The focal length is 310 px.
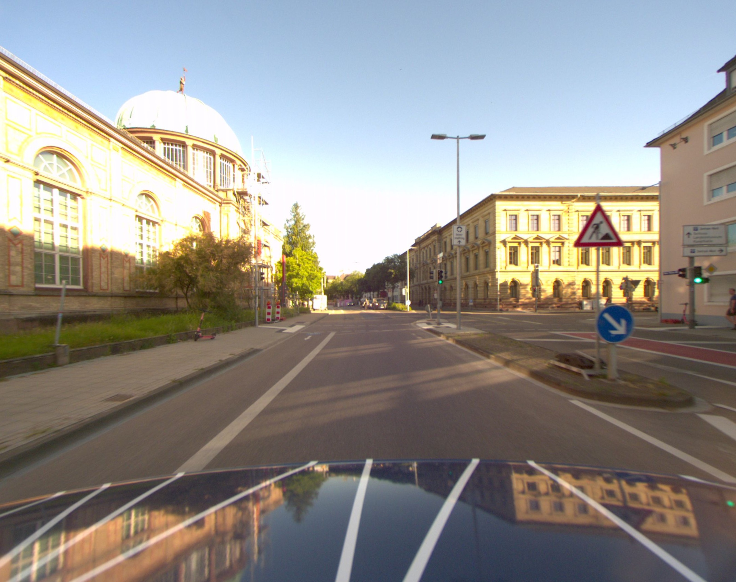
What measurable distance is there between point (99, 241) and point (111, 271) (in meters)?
1.45

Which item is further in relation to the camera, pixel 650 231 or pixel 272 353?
pixel 650 231

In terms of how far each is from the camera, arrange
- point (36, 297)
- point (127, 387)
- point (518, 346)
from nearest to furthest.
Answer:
point (127, 387) → point (518, 346) → point (36, 297)

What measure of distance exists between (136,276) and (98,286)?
5.15 feet

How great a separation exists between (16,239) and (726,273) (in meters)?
30.9

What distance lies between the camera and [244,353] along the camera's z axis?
9850mm

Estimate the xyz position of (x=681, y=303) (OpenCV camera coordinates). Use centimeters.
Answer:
(1816, 75, 1802)

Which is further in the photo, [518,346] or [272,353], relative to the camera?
[272,353]

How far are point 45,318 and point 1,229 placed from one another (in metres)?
3.42

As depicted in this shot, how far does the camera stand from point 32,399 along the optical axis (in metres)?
5.17

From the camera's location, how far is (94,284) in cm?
1457

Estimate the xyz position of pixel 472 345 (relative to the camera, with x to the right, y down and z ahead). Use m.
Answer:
(3.22, 1.66, 9.54)

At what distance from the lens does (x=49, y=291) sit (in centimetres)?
1269

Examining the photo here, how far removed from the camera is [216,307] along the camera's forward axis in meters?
15.6

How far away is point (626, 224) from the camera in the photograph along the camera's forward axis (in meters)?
45.5

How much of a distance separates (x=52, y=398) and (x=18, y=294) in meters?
9.78

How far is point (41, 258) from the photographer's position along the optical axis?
1553cm

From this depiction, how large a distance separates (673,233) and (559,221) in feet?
93.9

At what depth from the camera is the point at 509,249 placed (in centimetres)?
4441

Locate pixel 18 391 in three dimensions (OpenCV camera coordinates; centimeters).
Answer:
(-630, 181, 564)

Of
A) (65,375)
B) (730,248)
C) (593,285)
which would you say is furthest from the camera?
(593,285)

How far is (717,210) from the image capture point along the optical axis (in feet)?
53.1
